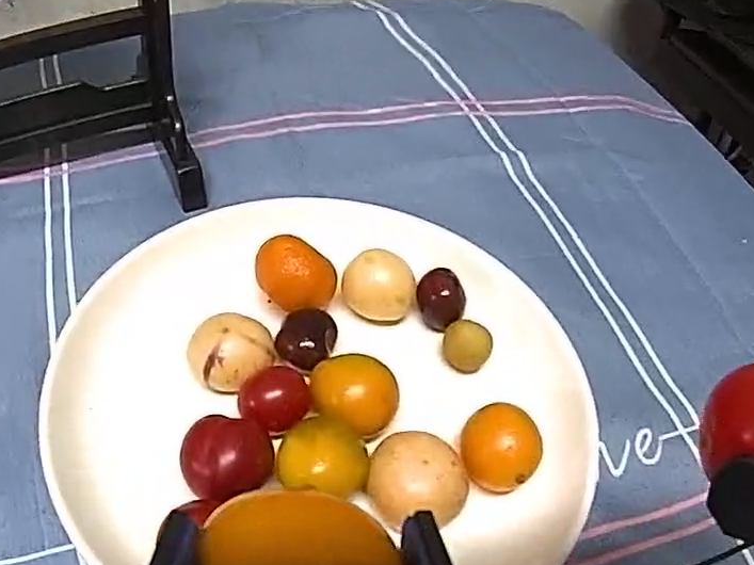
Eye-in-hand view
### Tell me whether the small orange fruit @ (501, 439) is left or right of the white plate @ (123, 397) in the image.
right

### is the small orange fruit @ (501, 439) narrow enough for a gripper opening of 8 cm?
yes

